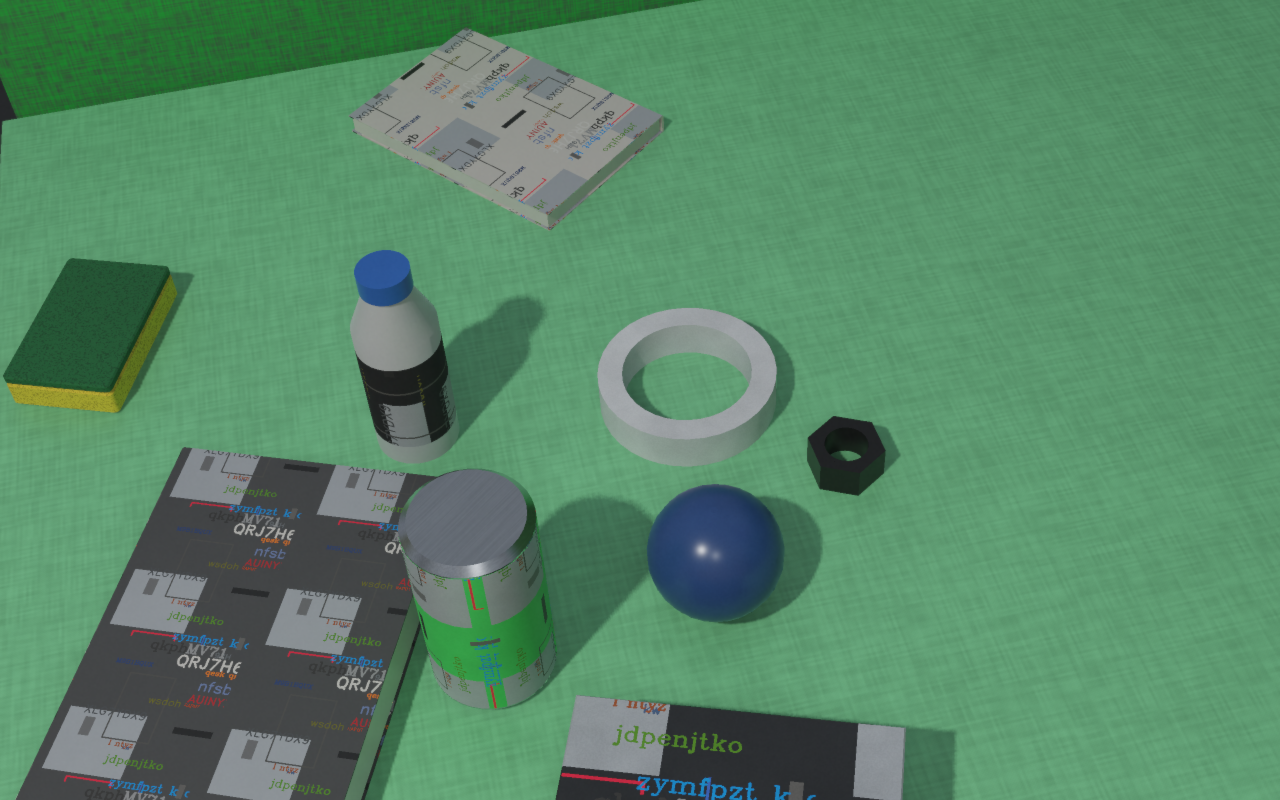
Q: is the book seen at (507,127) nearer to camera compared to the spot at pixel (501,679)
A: Nope
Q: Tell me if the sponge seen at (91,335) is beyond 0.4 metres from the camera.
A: Yep
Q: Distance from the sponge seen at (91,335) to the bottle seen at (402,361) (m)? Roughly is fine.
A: 0.23 metres
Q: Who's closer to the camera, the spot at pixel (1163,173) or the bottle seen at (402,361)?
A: The bottle seen at (402,361)
